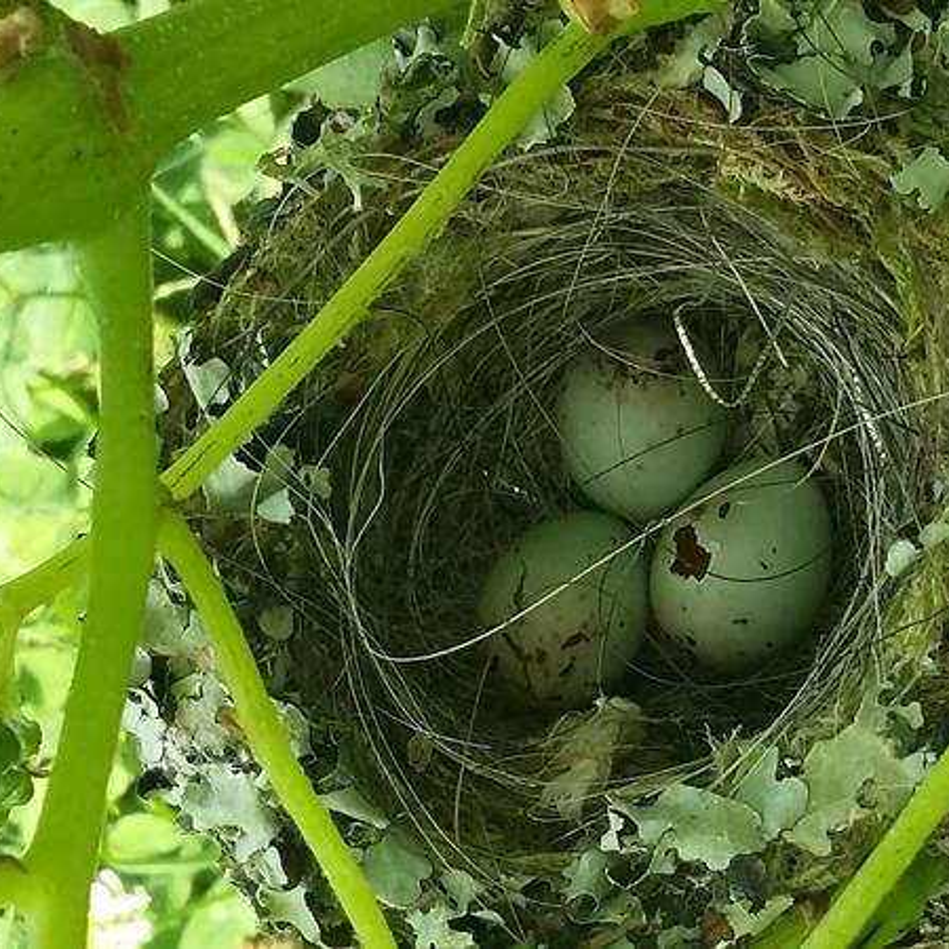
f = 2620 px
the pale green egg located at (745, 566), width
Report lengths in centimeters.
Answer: 1.5cm
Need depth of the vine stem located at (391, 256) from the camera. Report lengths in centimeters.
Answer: 17.5cm
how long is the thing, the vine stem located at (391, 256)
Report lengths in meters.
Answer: 0.041m
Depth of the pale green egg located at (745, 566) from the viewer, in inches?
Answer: 8.8in
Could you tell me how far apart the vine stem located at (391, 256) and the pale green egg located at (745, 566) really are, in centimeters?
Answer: 5.9cm
